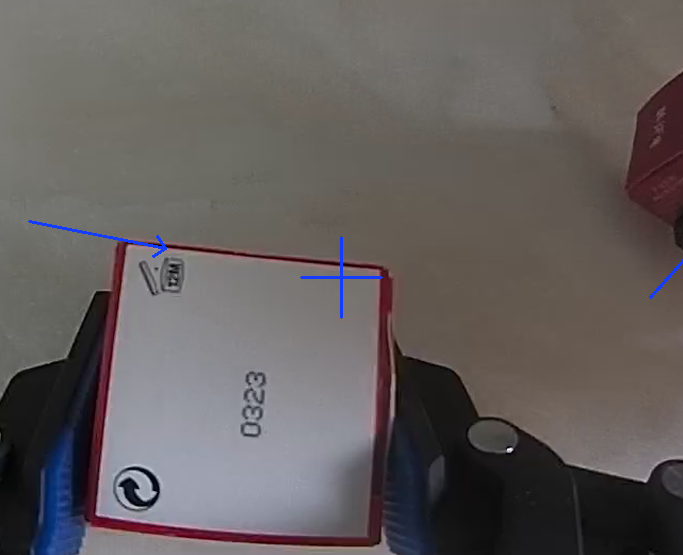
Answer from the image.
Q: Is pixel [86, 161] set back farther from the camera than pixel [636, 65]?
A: no
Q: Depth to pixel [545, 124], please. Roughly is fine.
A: 7 inches
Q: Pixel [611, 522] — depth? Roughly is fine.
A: 3 inches
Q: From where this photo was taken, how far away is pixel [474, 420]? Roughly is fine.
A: 3 inches
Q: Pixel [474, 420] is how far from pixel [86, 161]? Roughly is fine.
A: 4 inches
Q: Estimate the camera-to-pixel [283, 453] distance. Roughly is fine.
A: 3 inches
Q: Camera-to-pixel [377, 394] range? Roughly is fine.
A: 3 inches
